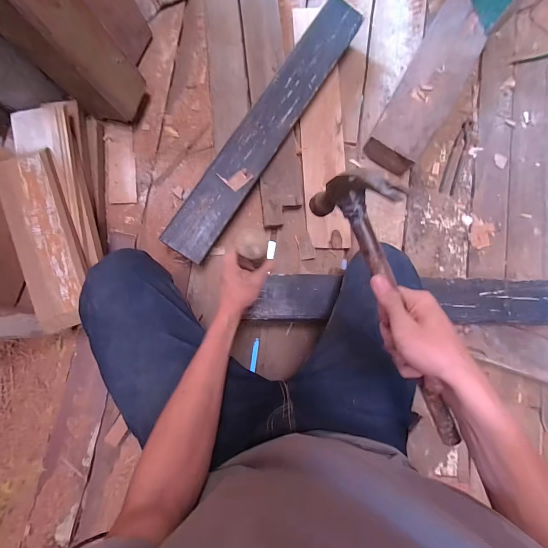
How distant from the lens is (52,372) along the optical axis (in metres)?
0.702

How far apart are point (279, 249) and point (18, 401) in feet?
2.193

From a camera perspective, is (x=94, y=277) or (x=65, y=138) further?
(x=65, y=138)

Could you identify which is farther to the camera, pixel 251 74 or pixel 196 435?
pixel 251 74

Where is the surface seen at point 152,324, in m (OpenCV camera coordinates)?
(-0.178, 0.074, 0.470)

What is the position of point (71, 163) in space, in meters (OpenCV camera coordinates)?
(-0.408, -0.223, 0.653)

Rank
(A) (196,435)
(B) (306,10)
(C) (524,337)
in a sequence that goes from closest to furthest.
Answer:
(A) (196,435)
(C) (524,337)
(B) (306,10)

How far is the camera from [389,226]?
832mm

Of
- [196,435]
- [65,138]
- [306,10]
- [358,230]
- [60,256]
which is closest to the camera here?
[358,230]

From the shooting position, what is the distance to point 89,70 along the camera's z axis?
0.641m

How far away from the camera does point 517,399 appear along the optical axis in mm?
791

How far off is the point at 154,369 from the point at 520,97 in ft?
3.830

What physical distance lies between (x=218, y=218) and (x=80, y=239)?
272mm

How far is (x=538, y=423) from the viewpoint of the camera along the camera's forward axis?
782mm

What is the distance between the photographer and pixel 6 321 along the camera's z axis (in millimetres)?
543

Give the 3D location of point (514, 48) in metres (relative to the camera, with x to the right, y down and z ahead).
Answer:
(0.692, -0.648, 0.939)

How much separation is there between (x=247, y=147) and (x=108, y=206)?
13.68 inches

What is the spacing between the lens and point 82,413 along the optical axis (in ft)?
2.294

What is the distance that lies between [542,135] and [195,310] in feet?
3.495

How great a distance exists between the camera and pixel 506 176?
877 millimetres

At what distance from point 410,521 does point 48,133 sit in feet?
2.696

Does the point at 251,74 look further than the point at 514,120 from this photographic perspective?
No

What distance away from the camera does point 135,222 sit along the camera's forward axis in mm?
767
